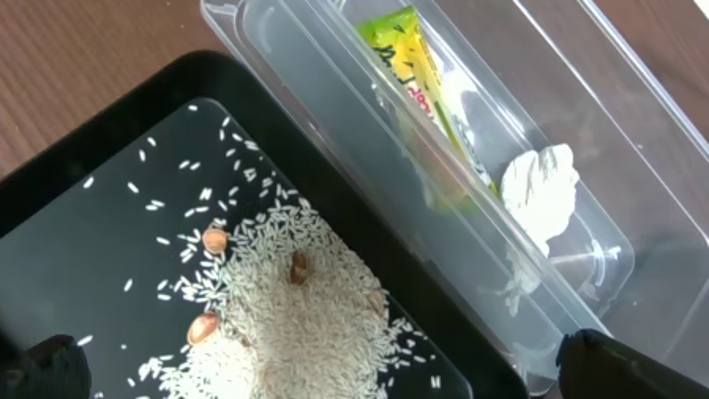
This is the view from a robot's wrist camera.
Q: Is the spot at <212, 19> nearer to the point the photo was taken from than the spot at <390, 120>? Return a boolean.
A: false
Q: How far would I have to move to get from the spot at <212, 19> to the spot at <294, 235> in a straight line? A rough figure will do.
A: 145 mm
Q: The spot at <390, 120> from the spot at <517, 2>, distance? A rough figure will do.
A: 133 mm
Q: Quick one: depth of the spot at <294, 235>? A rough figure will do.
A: 301 mm
